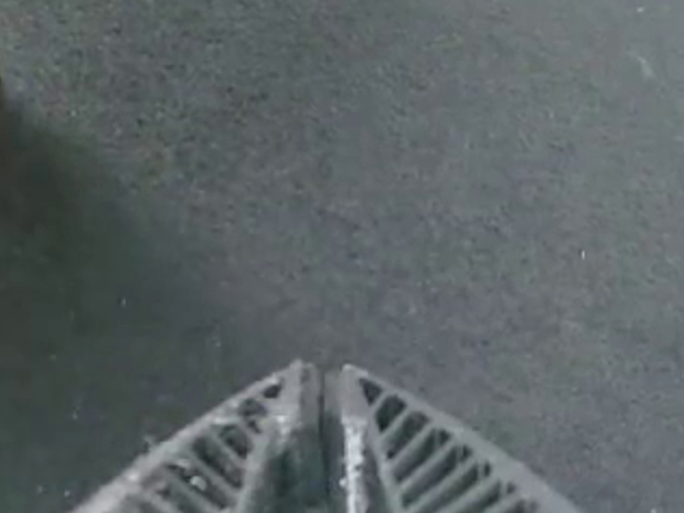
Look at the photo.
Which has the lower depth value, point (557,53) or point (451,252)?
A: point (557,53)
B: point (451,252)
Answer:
B
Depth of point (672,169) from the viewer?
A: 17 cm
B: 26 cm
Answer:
B
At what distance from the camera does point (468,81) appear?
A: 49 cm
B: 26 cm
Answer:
B
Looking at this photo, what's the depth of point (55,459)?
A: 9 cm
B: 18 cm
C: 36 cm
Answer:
B
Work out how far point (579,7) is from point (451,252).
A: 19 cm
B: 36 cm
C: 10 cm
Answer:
C
